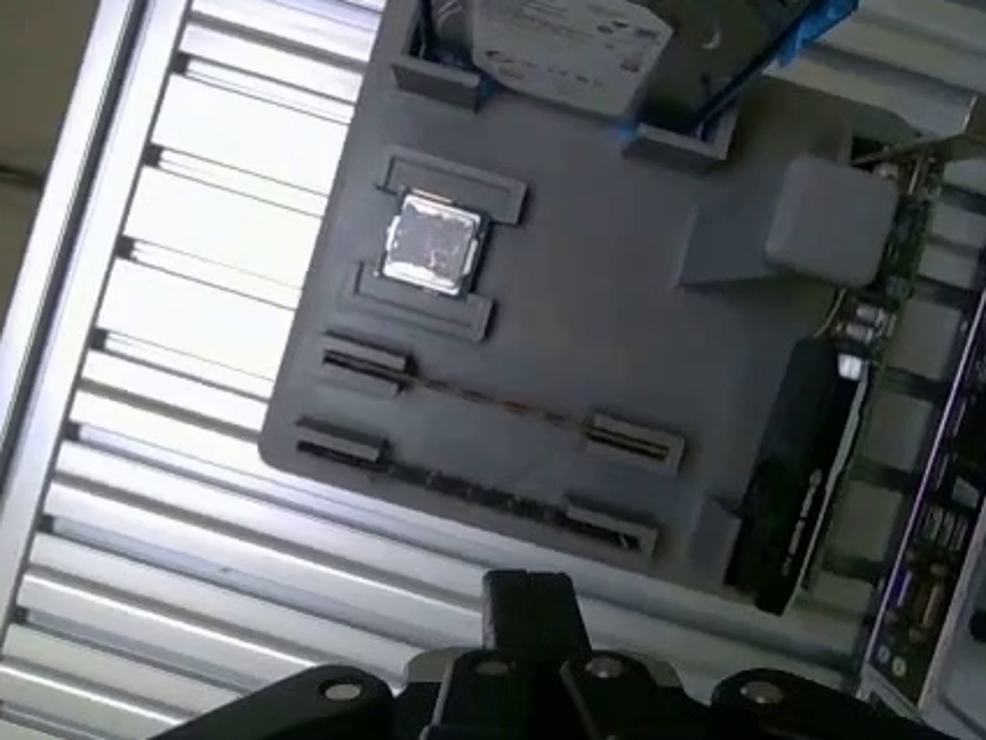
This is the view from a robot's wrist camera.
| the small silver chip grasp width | 3.6 cm |
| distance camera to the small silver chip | 35.4 cm |
